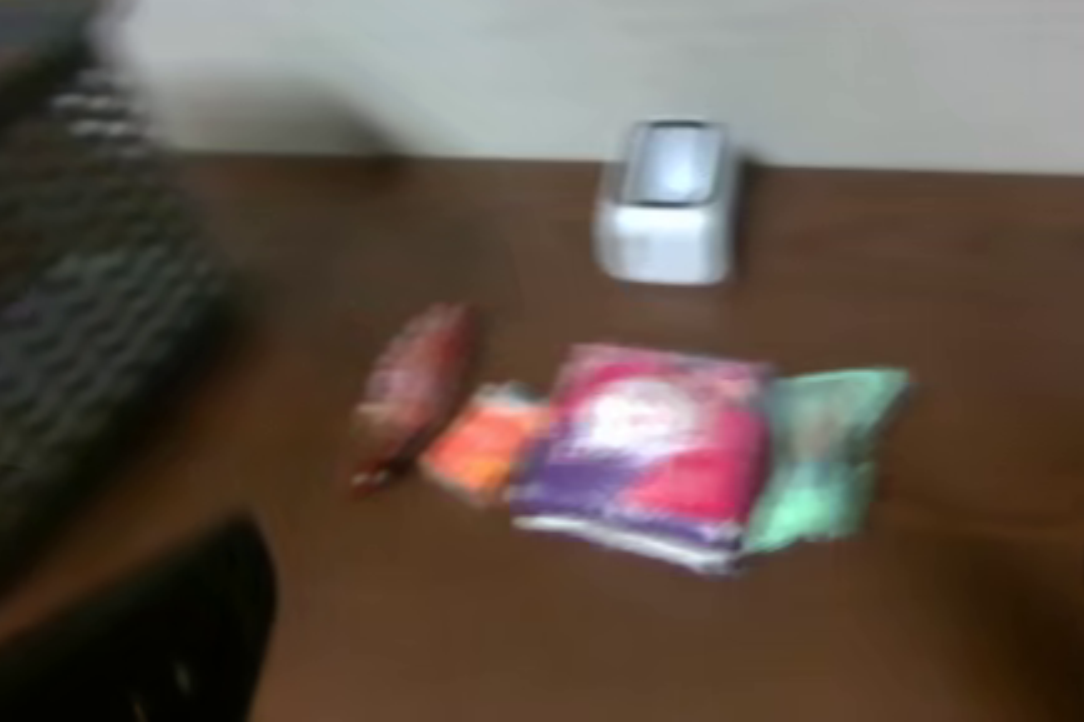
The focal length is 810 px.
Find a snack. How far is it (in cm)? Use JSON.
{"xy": [832, 405], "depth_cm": 48.5}
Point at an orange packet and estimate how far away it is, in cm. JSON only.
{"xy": [473, 460], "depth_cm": 52.7}
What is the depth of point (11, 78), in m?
0.496
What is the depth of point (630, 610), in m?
0.462
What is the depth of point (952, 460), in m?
0.494
